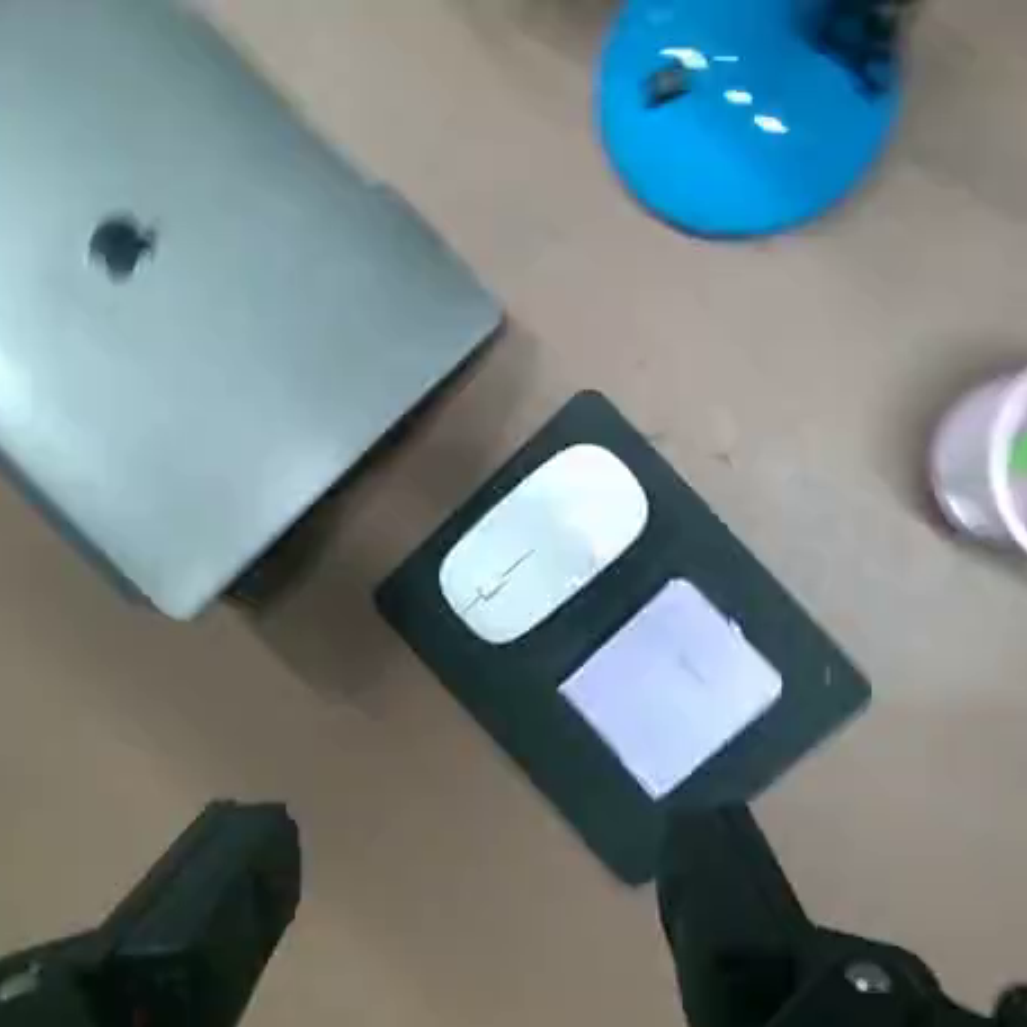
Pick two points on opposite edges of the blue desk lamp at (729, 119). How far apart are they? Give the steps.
Real size: about 13.4 cm
Endpoints: (600, 119), (895, 119)
Size in the image = 895 - 600 = 295 px
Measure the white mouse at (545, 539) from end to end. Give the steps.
Real size: about 10.9 cm
Endpoints: (459, 613), (627, 470)
Size in the image = sqrt((627 - 459)^2 + (613 - 470)^2) = 221 px
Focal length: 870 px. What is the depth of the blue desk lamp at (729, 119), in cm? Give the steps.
Depth = focal length * real size / size in the image = 870 * 13.4 / 295 = 39.5 cm
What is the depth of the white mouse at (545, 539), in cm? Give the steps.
Depth = focal length * real size / size in the image = 870 * 10.9 / 221 = 42.9 cm
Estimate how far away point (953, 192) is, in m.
0.40
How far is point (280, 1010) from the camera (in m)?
0.49
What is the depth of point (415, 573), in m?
0.46
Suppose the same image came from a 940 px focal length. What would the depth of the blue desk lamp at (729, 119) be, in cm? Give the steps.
Depth = focal length * real size / size in the image = 940 * 13.4 / 295 = 42.7 cm
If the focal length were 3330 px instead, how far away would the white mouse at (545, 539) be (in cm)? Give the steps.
Depth = focal length * real size / size in the image = 3330 * 10.9 / 221 = 164.2 cm
